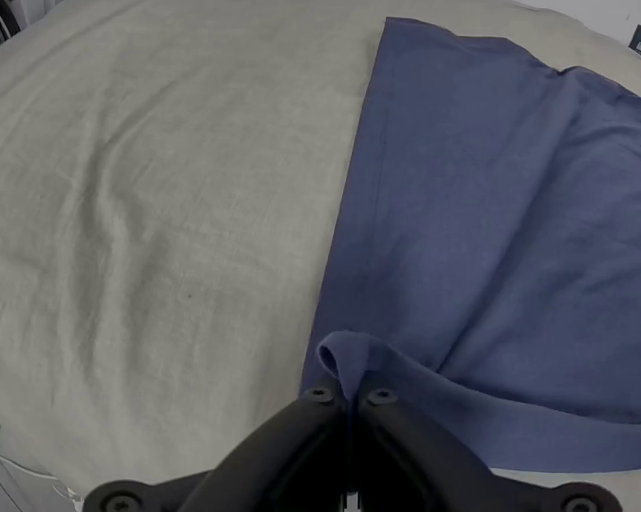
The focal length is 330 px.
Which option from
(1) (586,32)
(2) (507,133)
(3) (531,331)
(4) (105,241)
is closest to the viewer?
(3) (531,331)

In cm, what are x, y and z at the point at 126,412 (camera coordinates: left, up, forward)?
(8.6, -7.0, 11.9)

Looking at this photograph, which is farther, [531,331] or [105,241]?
[105,241]

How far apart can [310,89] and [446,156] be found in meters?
0.121

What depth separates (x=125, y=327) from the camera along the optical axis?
139 mm

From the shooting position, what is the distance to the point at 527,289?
0.151 metres

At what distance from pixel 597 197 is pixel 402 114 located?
17.1 cm

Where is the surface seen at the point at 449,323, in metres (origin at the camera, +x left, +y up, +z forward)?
(-0.058, -0.032, 0.141)

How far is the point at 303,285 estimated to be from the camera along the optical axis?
154mm

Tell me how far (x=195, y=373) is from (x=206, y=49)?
1.001 feet

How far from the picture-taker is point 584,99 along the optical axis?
0.269 m

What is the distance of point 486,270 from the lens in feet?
0.512

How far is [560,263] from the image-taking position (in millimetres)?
161

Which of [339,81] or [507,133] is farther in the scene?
[339,81]

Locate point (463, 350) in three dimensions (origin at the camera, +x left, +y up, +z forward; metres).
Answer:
(-0.064, -0.044, 0.136)

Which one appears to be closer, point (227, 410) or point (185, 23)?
point (227, 410)

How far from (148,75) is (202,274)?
0.229 meters

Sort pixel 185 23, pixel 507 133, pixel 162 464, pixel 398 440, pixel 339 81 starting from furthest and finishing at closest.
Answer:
pixel 185 23 > pixel 339 81 > pixel 507 133 > pixel 162 464 > pixel 398 440

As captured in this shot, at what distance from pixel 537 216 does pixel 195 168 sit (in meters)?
0.220

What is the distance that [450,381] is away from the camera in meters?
0.129

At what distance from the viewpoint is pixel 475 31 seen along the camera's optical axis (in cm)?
35.2

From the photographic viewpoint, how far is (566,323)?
5.58 inches

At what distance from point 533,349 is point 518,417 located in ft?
0.137
